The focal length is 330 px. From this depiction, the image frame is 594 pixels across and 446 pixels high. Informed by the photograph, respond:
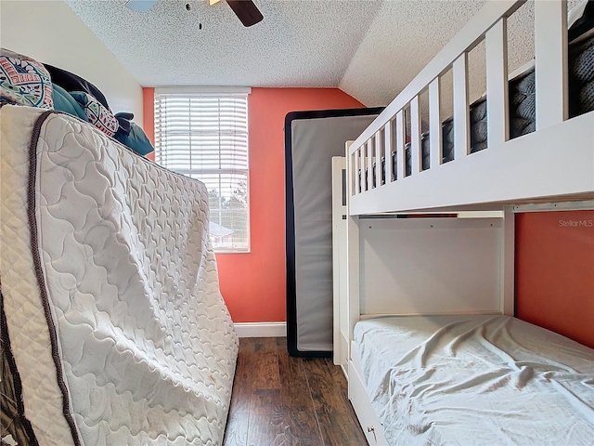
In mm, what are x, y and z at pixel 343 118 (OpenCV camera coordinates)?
(344, -765, 2406)

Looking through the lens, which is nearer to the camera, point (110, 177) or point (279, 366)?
point (110, 177)

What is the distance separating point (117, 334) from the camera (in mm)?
964

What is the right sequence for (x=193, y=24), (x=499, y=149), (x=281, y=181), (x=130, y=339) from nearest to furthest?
1. (x=499, y=149)
2. (x=130, y=339)
3. (x=193, y=24)
4. (x=281, y=181)

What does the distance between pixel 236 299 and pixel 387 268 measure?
152 centimetres

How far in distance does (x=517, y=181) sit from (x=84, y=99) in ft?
4.81

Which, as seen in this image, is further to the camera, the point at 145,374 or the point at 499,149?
the point at 145,374

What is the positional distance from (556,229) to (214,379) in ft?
5.98

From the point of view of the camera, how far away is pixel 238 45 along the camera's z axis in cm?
220

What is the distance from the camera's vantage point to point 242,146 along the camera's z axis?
2873mm

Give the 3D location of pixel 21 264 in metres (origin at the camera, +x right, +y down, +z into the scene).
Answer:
(-0.64, 0.10, 0.77)

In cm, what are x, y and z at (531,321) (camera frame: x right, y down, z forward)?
(125, 52, 175)

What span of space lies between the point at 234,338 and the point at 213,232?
93cm

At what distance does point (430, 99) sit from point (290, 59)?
68.8 inches

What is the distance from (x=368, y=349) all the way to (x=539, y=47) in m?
1.26

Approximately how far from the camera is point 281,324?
2916 millimetres

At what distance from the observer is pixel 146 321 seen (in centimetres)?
117

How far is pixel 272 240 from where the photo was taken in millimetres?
2891

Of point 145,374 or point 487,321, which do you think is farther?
point 487,321

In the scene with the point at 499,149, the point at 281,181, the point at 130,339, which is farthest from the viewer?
the point at 281,181

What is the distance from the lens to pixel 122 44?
2174 mm

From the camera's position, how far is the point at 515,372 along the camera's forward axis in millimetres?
1092

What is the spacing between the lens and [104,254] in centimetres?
94
